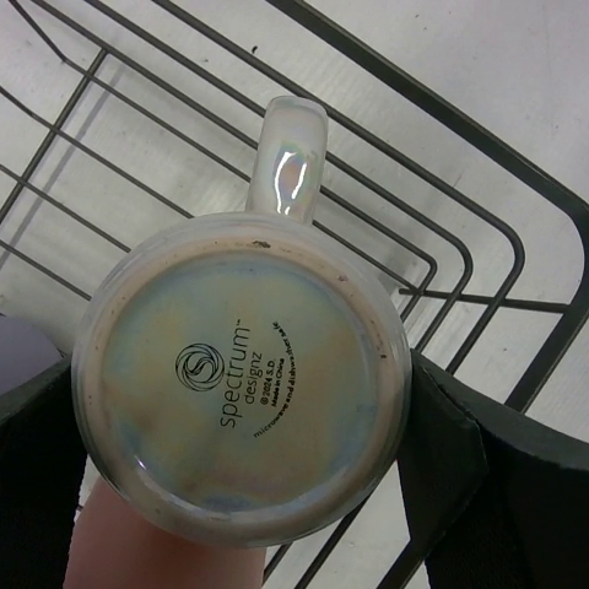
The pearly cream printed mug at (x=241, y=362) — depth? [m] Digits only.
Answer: 0.114
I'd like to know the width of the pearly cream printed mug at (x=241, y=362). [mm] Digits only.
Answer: 78
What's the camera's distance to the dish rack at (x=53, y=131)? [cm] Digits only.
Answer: 24.6
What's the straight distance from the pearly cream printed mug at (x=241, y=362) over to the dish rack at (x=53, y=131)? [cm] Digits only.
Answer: 19.8
